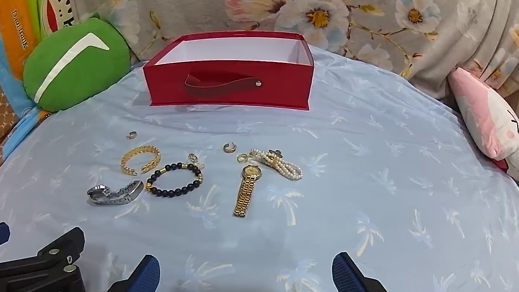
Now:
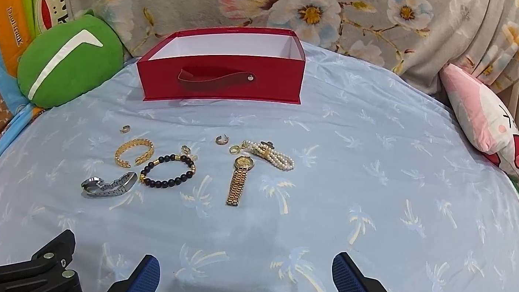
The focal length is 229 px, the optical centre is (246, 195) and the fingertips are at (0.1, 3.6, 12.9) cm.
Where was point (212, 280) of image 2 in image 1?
[217, 291]
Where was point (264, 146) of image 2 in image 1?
[272, 155]
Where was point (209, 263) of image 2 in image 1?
[215, 275]
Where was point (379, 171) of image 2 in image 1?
[387, 179]
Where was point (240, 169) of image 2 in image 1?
[248, 179]
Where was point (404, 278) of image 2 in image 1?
[410, 289]
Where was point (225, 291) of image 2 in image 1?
out of view
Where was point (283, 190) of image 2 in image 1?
[291, 201]
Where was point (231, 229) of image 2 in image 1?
[238, 240]
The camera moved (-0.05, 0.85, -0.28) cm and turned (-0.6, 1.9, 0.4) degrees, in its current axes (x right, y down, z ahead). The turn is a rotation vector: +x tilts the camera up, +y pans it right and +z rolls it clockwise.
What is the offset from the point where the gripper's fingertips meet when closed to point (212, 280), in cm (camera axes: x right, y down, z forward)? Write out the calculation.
Match in image 1: (217, 291)
Lens distortion: too large to triangulate
Depth ≈ 18.7 cm
Right of the camera ≈ -2.9 cm
Down from the camera ≈ 7.3 cm
Offset = (right, down, depth) − fingertips = (-2.9, 7.3, 18.7) − (0.1, 3.6, 12.9) = (-3.0, 3.7, 5.8) cm
Between the fingers? no
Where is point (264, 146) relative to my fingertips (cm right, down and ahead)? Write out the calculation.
Match in image 1: (272, 155)
Lens distortion: small
Without the rotation = (272, 155) rotated by (0.6, -1.9, -0.4) degrees = (264, 153)
Disparity in y = 153 − 146 = 7 px, too small to triangulate
Depth ≈ 29.0 cm
Right of the camera = (x − centre x) × depth ÷ focal length = (264 − 246) × 29.0 ÷ 229 = 2.3 cm
Down from the camera = (y − centre y) × depth ÷ focal length = (146 − 195) × 29.0 ÷ 229 = -6.2 cm
Offset = (right, down, depth) − fingertips = (2.3, -6.2, 29.0) − (0.1, 3.6, 12.9) = (2.2, -9.8, 16.1) cm
Between the fingers? no
